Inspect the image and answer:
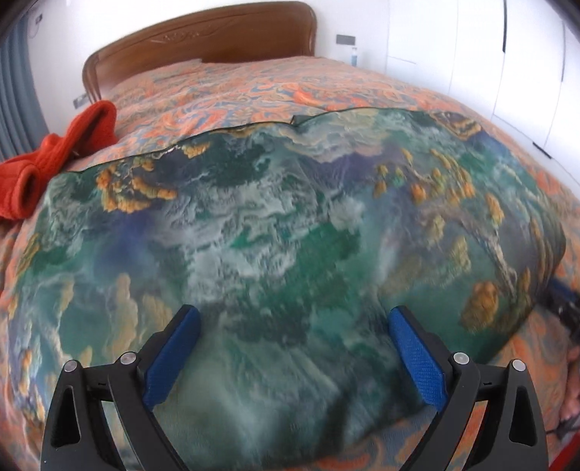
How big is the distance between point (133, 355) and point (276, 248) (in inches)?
3.36

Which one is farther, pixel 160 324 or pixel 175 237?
pixel 175 237

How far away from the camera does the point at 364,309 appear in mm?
96

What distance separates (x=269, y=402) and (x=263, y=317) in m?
0.037

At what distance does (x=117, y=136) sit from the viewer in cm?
42.9

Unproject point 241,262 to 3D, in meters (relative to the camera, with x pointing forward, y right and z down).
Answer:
(0.118, -0.025, 0.014)

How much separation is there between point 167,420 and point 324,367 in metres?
0.068

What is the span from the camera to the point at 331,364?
0.081 metres

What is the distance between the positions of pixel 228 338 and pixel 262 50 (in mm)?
1797

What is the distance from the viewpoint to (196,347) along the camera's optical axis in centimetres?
8.7

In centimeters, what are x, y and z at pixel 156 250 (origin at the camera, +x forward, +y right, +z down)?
(12.6, -8.0, 0.9)

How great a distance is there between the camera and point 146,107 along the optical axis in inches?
22.87

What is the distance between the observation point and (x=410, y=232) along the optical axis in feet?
0.396

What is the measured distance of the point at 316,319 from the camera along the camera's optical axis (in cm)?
9.5

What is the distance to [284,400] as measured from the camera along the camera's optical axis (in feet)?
0.232

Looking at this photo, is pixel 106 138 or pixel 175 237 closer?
pixel 175 237

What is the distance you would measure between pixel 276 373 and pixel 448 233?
0.122 metres

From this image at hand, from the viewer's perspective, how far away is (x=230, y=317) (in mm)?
97

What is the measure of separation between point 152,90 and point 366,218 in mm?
1263

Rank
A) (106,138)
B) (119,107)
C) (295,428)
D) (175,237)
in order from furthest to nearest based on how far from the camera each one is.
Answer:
(119,107), (106,138), (175,237), (295,428)

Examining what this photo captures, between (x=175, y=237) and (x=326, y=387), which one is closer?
(x=326, y=387)

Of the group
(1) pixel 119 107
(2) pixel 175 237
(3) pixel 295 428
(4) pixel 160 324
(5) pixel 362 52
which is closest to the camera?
(3) pixel 295 428

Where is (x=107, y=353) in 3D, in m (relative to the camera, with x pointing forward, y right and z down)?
(0.079, -0.091, 0.057)
